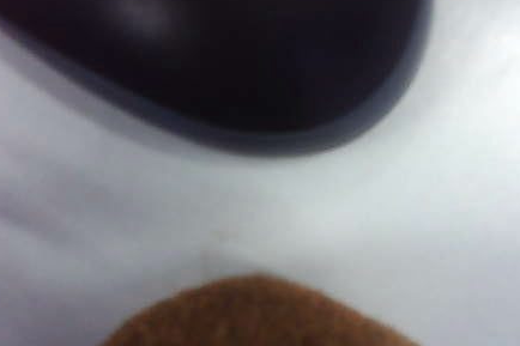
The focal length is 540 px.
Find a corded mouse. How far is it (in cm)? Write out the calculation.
Pixel: (273, 35)
Edge pixels: (20, 35), (422, 35)
Size in the image = 422 - 20 = 402 px
Real size: about 5.3 cm
Distance = focal length * real size / size in the image = 540 * 5.3 / 402 = 7.1 cm
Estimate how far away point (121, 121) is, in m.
0.10
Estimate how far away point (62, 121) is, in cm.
9.8
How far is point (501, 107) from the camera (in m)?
0.10
